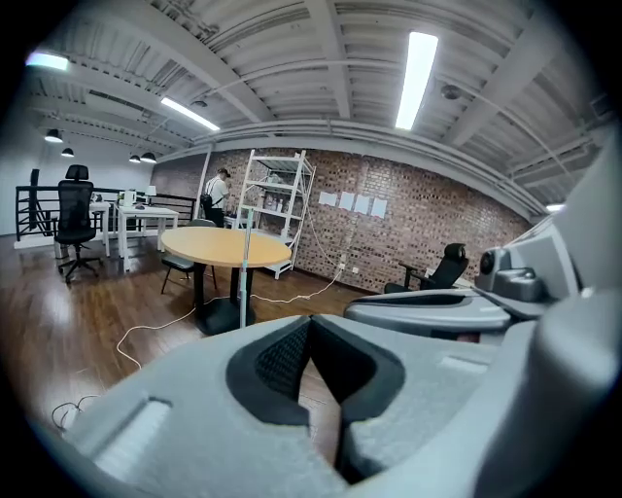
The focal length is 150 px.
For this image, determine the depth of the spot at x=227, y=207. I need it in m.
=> 3.21 meters
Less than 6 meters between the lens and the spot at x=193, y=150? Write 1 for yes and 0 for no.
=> 1
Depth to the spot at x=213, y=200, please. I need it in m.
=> 2.23 meters
